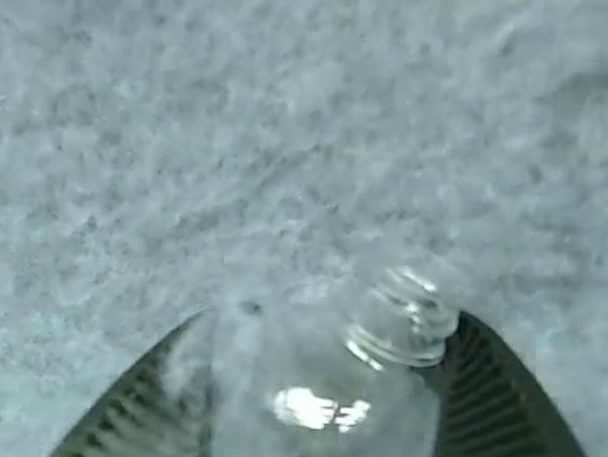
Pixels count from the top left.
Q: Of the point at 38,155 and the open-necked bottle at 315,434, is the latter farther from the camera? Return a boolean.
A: False
